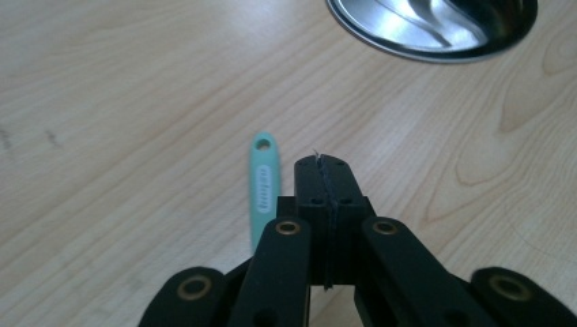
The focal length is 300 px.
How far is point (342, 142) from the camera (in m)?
0.157
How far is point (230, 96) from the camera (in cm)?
17.4
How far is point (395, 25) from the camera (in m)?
0.191
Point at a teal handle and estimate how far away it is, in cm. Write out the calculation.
Location: (266, 166)
Edge pixels: (251, 192), (279, 192)
Apparent size = 279 - 251 = 28 px
Actual size ≈ 1.4 cm
Depth = focal length · actual size / apparent size = 300 · 1.4 / 28 = 15.0 cm
